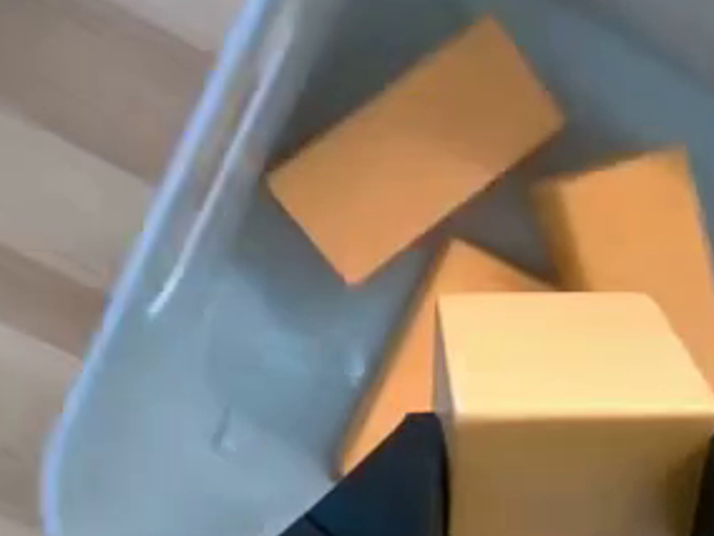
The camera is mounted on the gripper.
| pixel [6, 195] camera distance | 20 cm |
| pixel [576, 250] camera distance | 17 cm |
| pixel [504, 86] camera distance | 18 cm |
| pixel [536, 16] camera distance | 19 cm |
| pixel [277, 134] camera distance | 20 cm |
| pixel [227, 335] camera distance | 21 cm |
